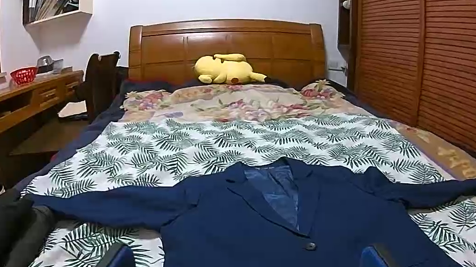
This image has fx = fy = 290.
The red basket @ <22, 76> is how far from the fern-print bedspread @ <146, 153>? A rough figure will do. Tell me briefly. Roughly 5 feet in a straight line.
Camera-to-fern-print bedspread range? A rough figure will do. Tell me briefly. The camera is 3 feet from the fern-print bedspread.
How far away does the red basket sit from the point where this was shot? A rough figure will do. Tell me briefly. I'd say 5 feet.
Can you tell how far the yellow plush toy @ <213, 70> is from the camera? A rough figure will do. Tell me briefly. Estimated at 6 feet.
